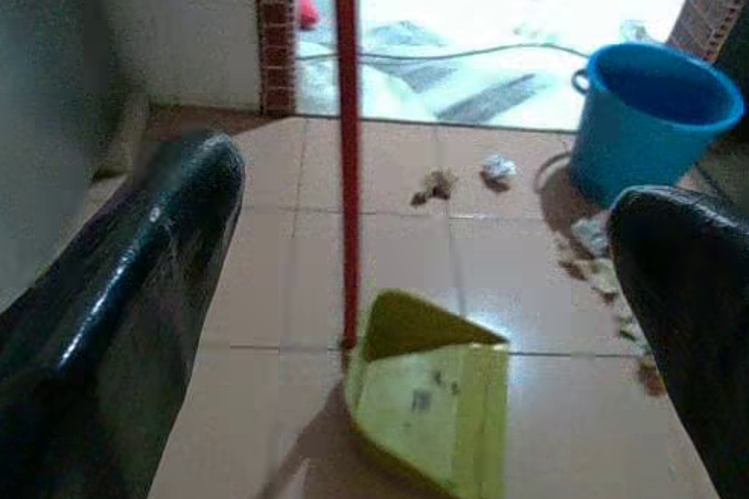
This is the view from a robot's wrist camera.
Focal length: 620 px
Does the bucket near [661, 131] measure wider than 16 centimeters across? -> Yes
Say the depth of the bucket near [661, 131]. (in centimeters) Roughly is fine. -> 106 centimeters
